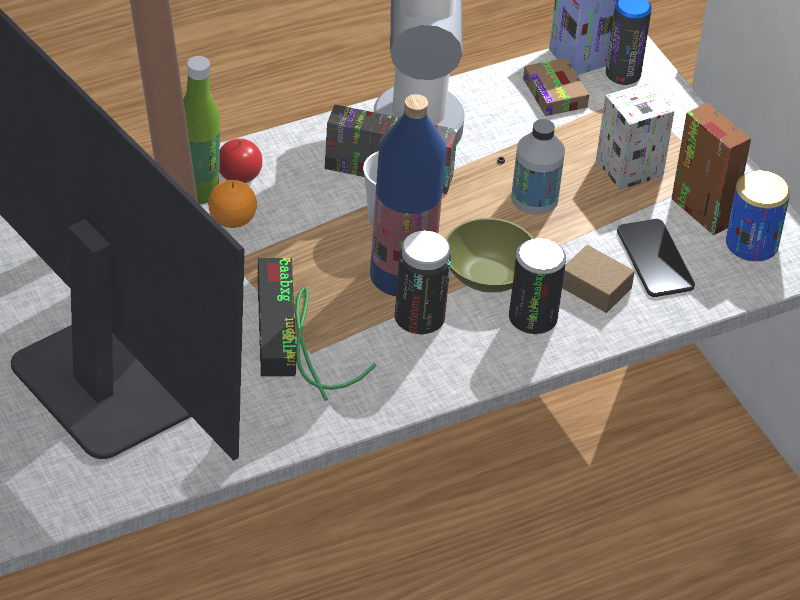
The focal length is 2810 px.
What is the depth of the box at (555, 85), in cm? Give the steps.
Physical span ≈ 7.3 cm
Edges: (531, 91), (580, 81)
Span in the image = sqrt((580 - 531)^2 + (91 - 81)^2) = 50 px
Distance from the camera = focal length * physical span / span in the image = 2810 * 7.3 / 50 = 410.3 cm
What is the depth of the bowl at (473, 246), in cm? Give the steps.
Physical span ≈ 10.2 cm
Edges: (447, 235), (514, 265)
Span in the image = sqrt((514 - 447)^2 + (265 - 235)^2) = 73 px
Distance from the camera = focal length * physical span / span in the image = 2810 * 10.2 / 73 = 392.6 cm
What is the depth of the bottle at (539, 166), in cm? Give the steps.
Physical span ≈ 6.3 cm
Edges: (515, 163), (561, 169)
Span in the image = sqrt((561 - 515)^2 + (169 - 163)^2) = 46 px
Distance from the camera = focal length * physical span / span in the image = 2810 * 6.3 / 46 = 384.8 cm
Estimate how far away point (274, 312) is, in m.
3.71
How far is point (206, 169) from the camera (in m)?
3.85
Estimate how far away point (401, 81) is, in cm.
394.1
